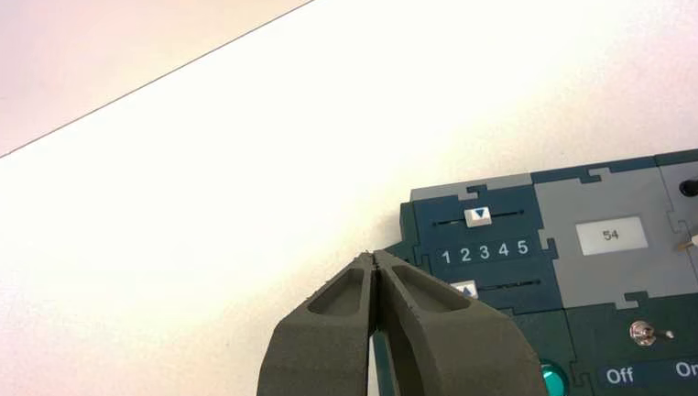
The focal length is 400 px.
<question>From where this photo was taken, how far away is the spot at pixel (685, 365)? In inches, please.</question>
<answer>11.1</answer>
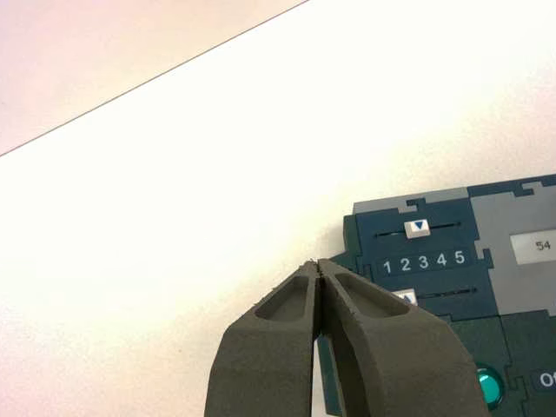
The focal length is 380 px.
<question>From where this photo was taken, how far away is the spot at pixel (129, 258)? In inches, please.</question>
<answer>17.6</answer>
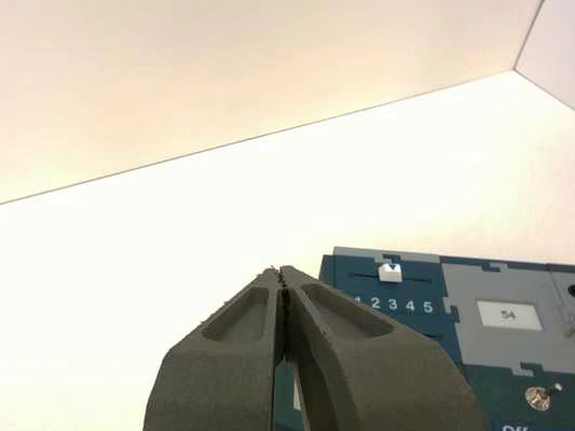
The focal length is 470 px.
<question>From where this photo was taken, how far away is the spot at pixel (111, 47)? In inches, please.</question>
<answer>20.2</answer>
